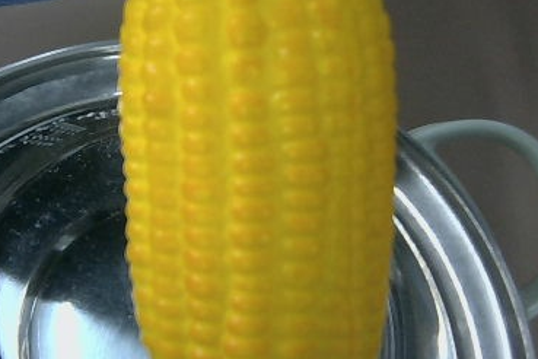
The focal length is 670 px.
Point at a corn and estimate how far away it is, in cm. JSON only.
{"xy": [258, 104], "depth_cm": 10.3}
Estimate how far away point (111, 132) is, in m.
0.263
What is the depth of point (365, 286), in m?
0.112
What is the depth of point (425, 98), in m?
0.343
